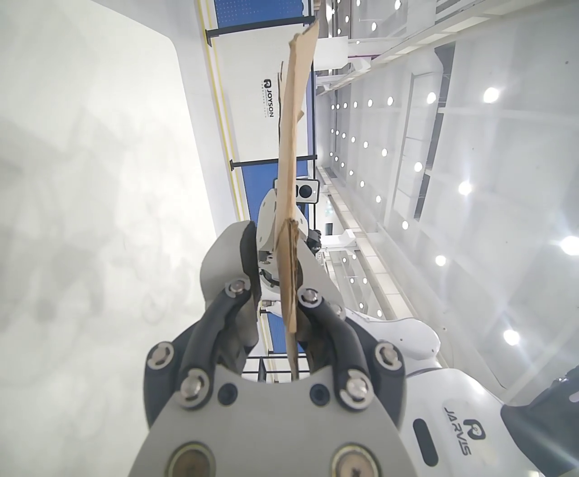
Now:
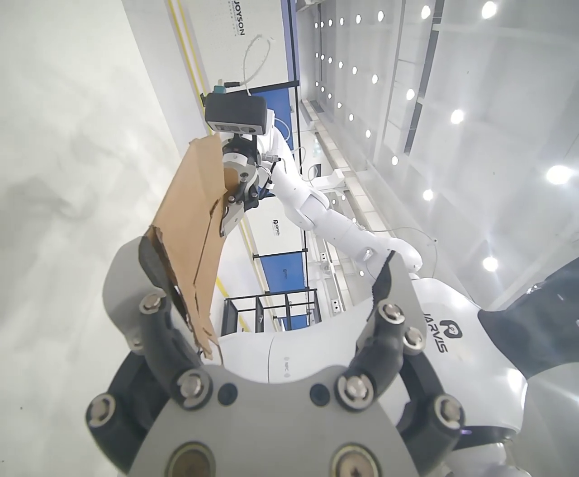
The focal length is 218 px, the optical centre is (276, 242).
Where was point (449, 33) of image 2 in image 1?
[454, 115]
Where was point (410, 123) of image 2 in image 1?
[418, 192]
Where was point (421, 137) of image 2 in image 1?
[430, 205]
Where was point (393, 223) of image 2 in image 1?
[405, 287]
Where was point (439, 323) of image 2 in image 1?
[463, 423]
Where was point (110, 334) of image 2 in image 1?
[130, 408]
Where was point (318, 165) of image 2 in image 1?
[330, 224]
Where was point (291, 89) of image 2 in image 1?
[310, 161]
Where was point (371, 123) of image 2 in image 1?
[381, 190]
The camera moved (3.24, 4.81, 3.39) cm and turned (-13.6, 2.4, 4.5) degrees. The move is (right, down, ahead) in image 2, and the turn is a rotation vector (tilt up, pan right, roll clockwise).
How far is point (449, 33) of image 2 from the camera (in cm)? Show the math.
In image 1: (454, 115)
Lens distortion: too large to triangulate
Depth ≈ 300.4 cm
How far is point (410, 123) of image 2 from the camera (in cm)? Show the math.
In image 1: (418, 192)
Lens distortion: small
Without the rotation = (418, 192) rotated by (13.6, -2.4, -4.5) degrees = (411, 124)
Disparity in x = 411 − 410 = 1 px, too small to triangulate
Depth ≈ 433.9 cm
